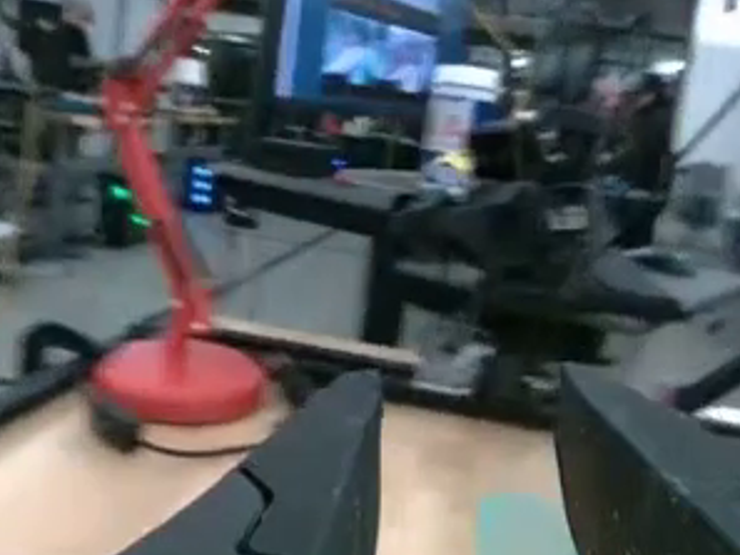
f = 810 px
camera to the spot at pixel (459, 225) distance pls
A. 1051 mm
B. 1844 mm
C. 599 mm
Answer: C
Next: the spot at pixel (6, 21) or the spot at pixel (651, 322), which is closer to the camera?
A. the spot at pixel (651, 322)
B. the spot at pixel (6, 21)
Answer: A
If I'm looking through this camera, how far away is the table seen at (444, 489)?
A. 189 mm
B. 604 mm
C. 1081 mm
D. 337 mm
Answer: B
